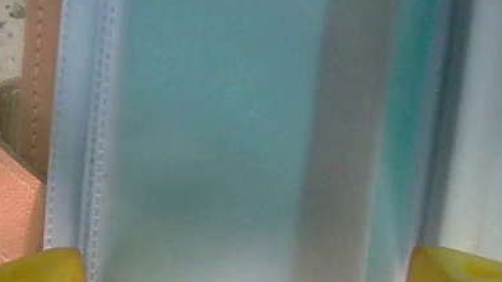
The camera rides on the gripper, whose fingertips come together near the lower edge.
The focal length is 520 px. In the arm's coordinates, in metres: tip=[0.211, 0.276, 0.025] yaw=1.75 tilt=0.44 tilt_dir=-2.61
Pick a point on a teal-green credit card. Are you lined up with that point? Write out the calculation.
Teal-green credit card: at (236, 120)
Going straight down, the gripper lands at: (246, 273)
Offset right in the image ~ -0.001 m
Offset up in the image ~ 0.029 m
Image right, in the arm's axes = (cos(yaw), sin(yaw)) = (cos(1.75), sin(1.75)) = (-0.178, 0.984)
Image up, in the arm's axes = (-sin(yaw), cos(yaw)) = (-0.984, -0.178)
Move = offset right * image right + offset up * image up = -0.001 * (-0.178, 0.984) + 0.029 * (-0.984, -0.178) = (-0.028, -0.006) m
Goal = tip + move = (0.211, 0.276) + (-0.028, -0.006) = (0.183, 0.270) m
Length of the move = sqrt((-0.028)**2 + (-0.006)**2) = 0.029 m
Lined up (within 0.02 m)? 0.029 >= 0.02, so no
